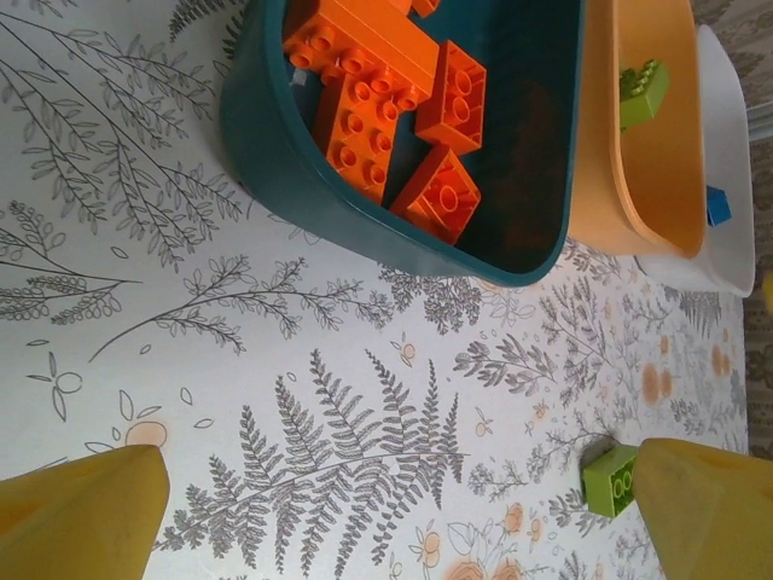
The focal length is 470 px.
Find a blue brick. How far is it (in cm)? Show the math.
Pixel: (719, 206)
Edges: (719, 189), (719, 224)
Span in pixels = 224 - 189 = 35 px
Actual span ≈ 3.5 cm
Distance = focal length * actual span / span in pixels = 470 * 3.5 / 35 = 47.0 cm
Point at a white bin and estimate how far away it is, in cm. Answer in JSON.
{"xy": [725, 158], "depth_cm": 49.1}
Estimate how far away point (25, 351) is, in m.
0.139
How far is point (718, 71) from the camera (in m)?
0.485
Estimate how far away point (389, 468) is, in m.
0.227
